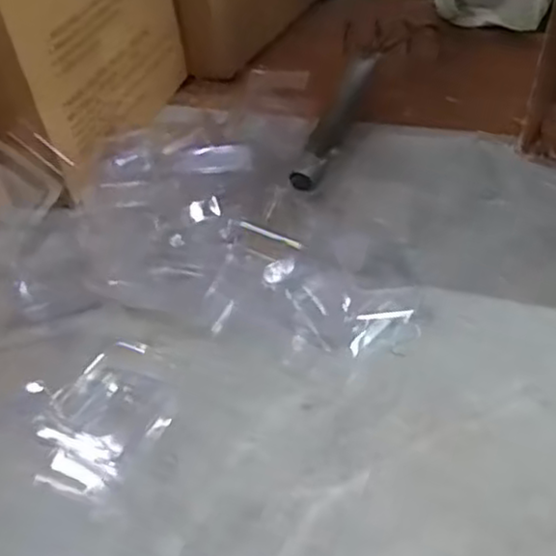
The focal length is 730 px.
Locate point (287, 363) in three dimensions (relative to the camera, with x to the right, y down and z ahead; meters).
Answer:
(0.006, 0.060, 0.521)

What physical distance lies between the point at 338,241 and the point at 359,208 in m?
0.080

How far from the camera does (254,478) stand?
45.6 cm

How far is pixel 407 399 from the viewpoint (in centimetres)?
48.4

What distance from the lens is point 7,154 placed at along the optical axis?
65.8 centimetres

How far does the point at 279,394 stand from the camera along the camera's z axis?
0.504m

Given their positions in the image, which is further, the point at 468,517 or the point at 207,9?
the point at 207,9

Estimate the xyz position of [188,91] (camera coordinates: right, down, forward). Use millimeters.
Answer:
(-110, -231, 896)

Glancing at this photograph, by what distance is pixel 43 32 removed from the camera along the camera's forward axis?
631 millimetres

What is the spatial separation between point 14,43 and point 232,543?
43.4 centimetres

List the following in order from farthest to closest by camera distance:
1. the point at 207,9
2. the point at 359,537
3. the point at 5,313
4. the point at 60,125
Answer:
the point at 207,9, the point at 60,125, the point at 5,313, the point at 359,537

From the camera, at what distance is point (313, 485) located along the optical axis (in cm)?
44.5

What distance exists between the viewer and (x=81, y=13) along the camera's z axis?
679mm

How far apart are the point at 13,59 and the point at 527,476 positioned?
19.90 inches

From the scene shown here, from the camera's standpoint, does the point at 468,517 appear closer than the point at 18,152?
Yes

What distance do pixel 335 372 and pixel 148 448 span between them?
0.137m

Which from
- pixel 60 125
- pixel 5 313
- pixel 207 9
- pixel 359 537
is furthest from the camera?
pixel 207 9

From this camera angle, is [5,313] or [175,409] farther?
[5,313]

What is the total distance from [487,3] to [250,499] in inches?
27.89

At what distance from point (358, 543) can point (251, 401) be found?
0.421ft

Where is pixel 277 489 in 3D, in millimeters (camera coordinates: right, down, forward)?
(0, 128, 446)

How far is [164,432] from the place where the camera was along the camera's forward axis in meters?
0.498

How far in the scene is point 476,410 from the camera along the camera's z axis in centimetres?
47.0
